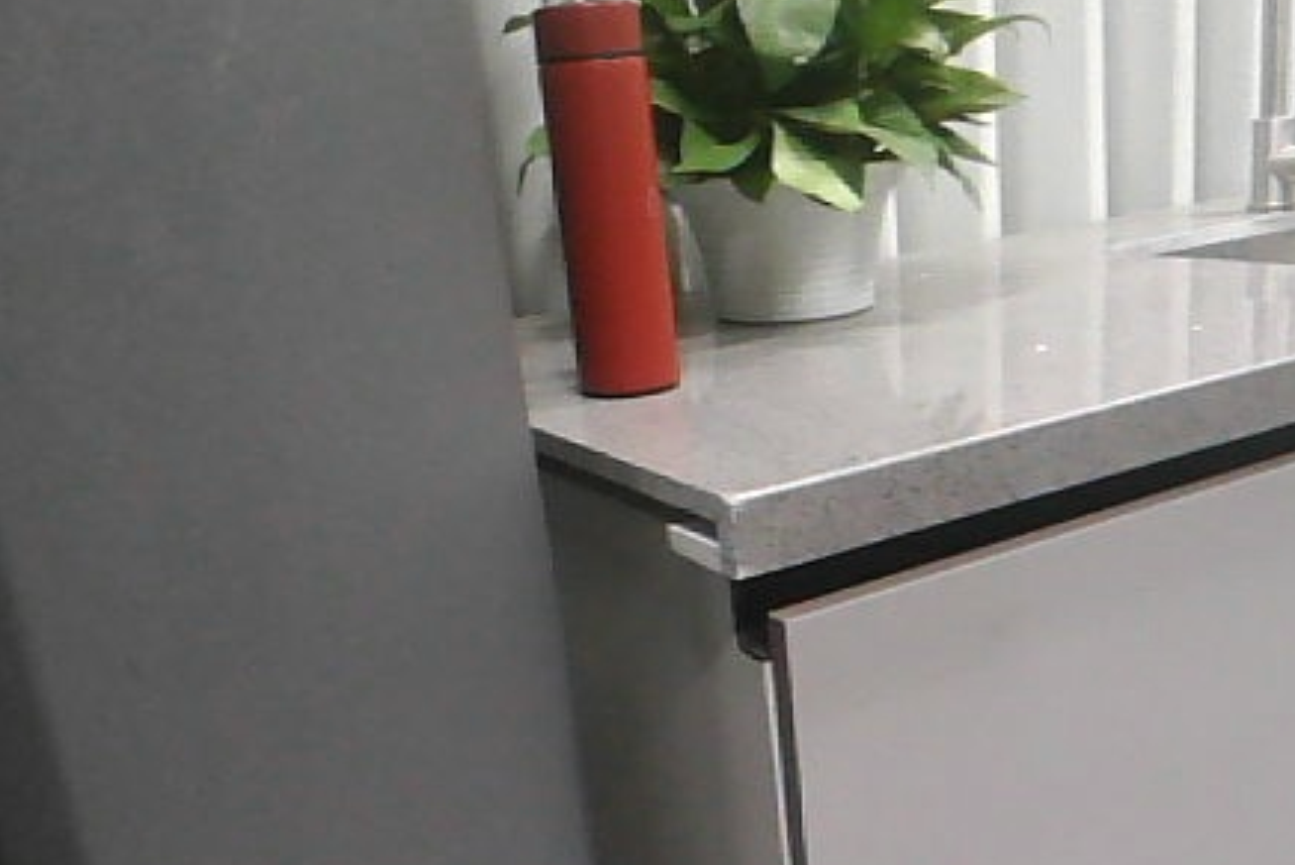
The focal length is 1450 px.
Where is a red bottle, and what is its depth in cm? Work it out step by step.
Pixel: (610, 194)
Edge pixels: (558, 205), (664, 191)
Span in the image = sqrt((664 - 558)^2 + (205 - 191)^2) = 107 px
Real span: about 6.8 cm
Distance from the camera = focal length * real span / span in the image = 1450 * 6.8 / 107 = 92.1 cm
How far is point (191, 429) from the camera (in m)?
0.539
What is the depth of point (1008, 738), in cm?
88.3
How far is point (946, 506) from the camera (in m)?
0.771
